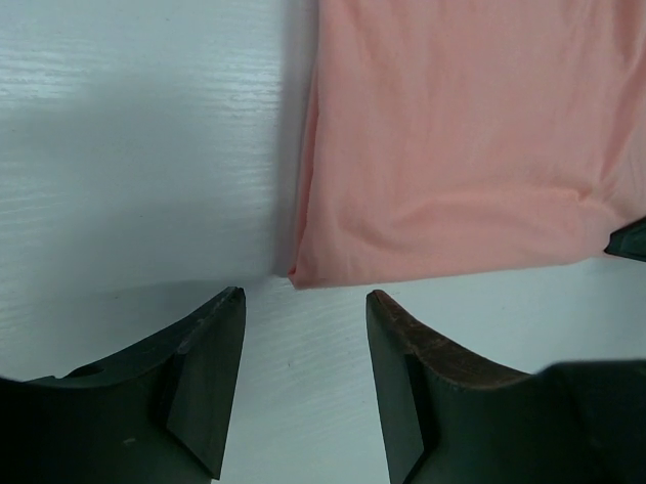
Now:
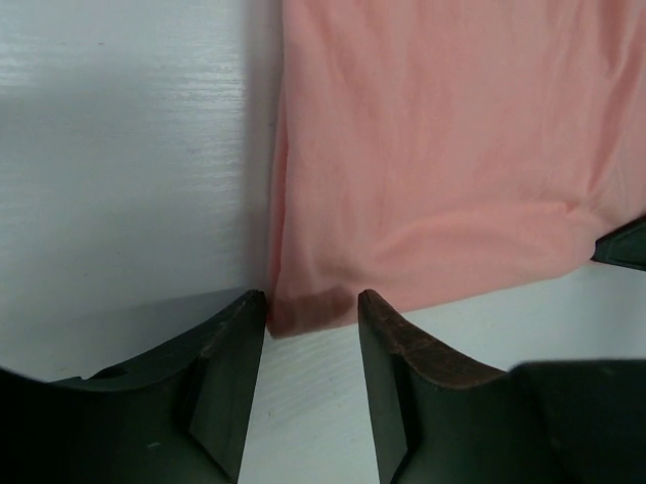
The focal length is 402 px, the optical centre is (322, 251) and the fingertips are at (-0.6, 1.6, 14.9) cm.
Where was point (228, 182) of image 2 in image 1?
[260, 171]
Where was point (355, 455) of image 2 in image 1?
[365, 418]
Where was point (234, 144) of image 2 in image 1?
[267, 139]
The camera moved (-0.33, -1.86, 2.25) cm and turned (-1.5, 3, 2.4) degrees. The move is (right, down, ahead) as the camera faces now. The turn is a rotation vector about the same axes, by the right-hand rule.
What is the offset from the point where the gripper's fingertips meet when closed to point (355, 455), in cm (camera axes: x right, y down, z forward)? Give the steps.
In image 1: (365, 418)
Lens distortion: small
Corrected for the turn = (365, 418) rotated by (1.5, -3, -2.4) degrees = (350, 404)
Disparity in y = 404 − 455 = -51 px
Pixels from centre = 404 − 251 = 153 px
Depth = (focal length × move down − pixels from centre × move ahead) ÷ disparity = (402 × (-1.86) − 153 × 2.25) ÷ (-51) = (-747.72 − 344.25) ÷ (-51) = -1091.97 ÷ (-51) = 21.4 cm
Right of the camera = (x − centre x) × depth ÷ focal length = (355 − 322) × 21.4 ÷ 402 = 1.8 cm
Down from the camera = (y − centre y) × depth ÷ focal length = (455 − 251) × 21.4 ÷ 402 = 10.9 cm
Offset = (right, down, depth) − fingertips = (1.8, 10.9, 21.4) − (-0.6, 1.6, 14.9) = (2.4, 9.3, 6.5) cm
Between the fingers? no
